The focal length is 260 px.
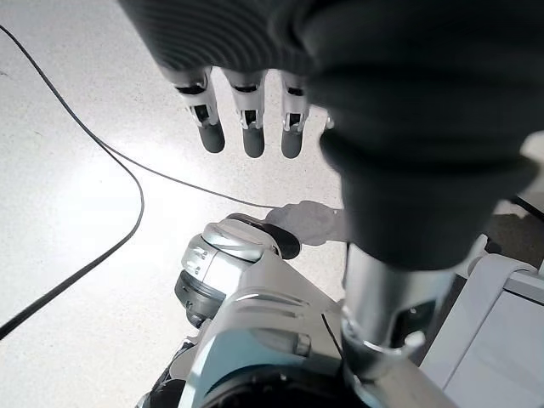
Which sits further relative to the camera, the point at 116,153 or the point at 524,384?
the point at 116,153

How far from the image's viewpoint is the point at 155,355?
2.052 feet

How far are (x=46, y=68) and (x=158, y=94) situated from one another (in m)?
0.250

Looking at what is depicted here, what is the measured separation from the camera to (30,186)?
1.965 feet

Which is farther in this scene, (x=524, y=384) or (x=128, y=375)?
(x=128, y=375)

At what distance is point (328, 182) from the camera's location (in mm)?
655

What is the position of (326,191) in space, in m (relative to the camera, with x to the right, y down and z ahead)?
(0.152, -0.089, 0.658)

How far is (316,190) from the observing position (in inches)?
25.92

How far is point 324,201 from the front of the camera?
661 mm

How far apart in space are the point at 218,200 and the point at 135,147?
0.217m

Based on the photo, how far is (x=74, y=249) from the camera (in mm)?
604

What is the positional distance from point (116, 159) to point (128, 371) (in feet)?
1.645

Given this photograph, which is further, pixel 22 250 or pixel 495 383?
pixel 22 250

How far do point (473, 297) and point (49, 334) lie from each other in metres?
0.941

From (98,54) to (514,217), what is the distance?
1.080 meters

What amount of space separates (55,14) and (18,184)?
0.377 m

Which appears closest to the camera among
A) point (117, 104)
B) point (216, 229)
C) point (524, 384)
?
point (216, 229)

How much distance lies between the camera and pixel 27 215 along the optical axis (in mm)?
600

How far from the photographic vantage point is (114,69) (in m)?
0.566

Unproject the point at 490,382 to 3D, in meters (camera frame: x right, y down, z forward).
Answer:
(0.368, 0.255, 0.427)

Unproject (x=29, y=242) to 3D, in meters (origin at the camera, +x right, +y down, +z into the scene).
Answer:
(-0.546, 0.036, 0.601)

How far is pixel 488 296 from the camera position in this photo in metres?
0.506

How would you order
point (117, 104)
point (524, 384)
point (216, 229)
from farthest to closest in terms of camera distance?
point (117, 104)
point (524, 384)
point (216, 229)
